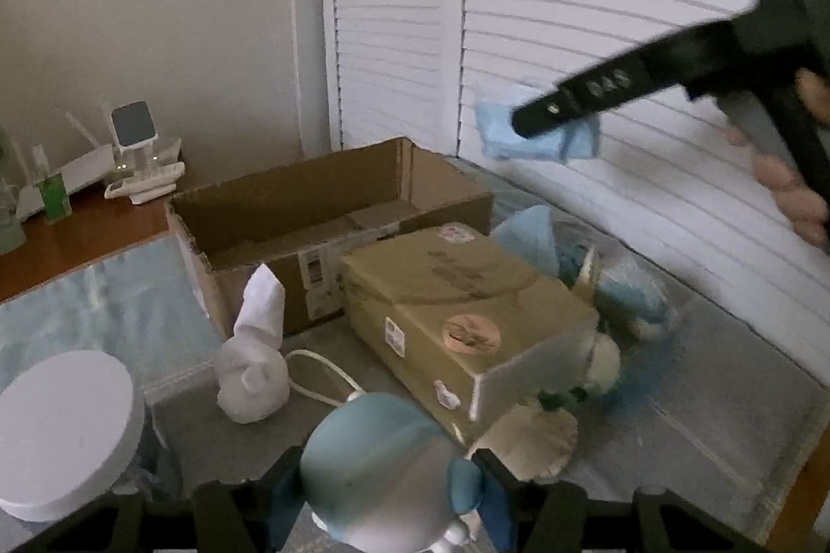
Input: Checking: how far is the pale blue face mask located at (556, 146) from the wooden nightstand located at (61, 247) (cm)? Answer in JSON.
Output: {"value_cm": 65.3}
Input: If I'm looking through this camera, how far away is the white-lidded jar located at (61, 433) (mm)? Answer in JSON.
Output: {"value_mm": 187}
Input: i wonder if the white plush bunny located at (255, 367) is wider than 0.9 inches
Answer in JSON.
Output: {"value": true}
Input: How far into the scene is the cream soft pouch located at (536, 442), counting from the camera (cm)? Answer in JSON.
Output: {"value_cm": 20.0}
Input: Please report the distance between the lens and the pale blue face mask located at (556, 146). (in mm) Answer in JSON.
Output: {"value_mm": 239}
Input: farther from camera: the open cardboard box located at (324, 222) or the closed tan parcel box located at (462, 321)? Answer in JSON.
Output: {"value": "open cardboard box"}
